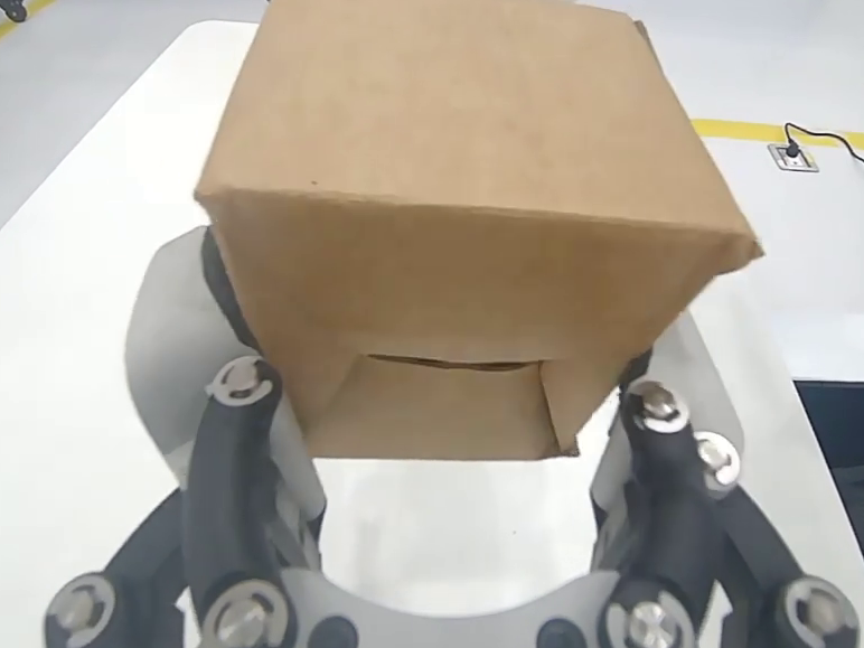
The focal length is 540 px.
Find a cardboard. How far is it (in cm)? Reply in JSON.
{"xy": [462, 202], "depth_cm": 7.1}
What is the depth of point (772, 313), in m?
0.73
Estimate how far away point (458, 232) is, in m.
0.07
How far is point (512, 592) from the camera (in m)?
0.26
